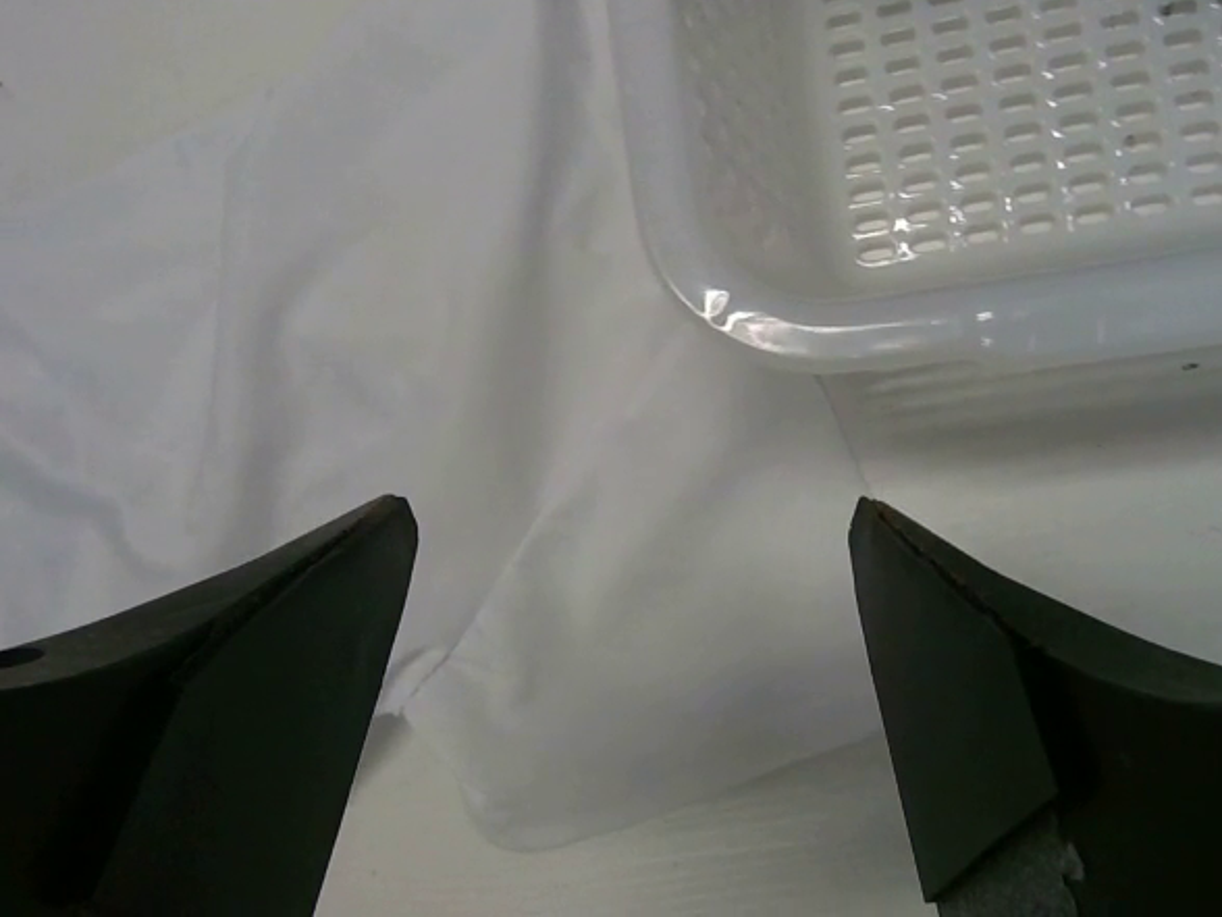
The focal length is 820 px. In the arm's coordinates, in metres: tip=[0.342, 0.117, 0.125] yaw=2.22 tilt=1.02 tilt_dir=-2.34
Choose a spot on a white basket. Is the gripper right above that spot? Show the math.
White basket: at (1000, 146)
Where the gripper would land: (728, 521)
Gap right in the image ~ 0.084 m
Gap up in the image ~ 0.113 m
Image right, in the arm's axes = (cos(yaw), sin(yaw)) = (cos(2.22), sin(2.22)) = (-0.605, 0.797)
Image up, in the arm's axes = (-sin(yaw), cos(yaw)) = (-0.797, -0.605)
Move = gap right * image right + gap up * image up = 0.084 * (-0.605, 0.797) + 0.113 * (-0.797, -0.605) = (-0.141, -0.001) m
Goal = tip + move = (0.342, 0.117) + (-0.141, -0.001) = (0.201, 0.116) m
Distance to move = sqrt((-0.141)**2 + (-0.001)**2) = 0.141 m
Lined up (within 0.02 m)? 0.141 >= 0.02, so no
